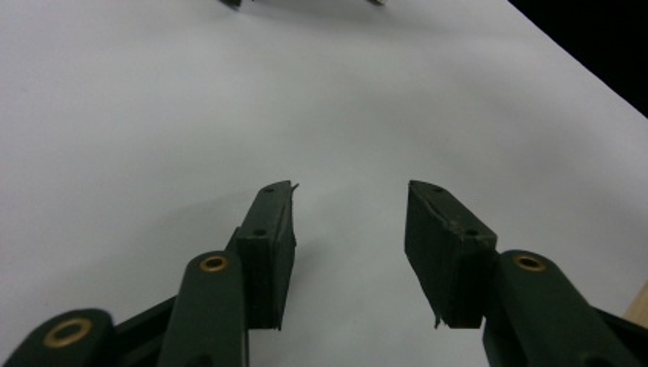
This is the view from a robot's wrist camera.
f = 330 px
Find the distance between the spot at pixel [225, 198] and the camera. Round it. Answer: approximately 5 in
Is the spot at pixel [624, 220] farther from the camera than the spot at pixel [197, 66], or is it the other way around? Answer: the spot at pixel [624, 220]
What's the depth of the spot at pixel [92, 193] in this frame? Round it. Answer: approximately 5 in
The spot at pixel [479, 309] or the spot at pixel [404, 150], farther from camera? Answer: the spot at pixel [404, 150]
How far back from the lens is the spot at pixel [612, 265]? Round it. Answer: approximately 8 in
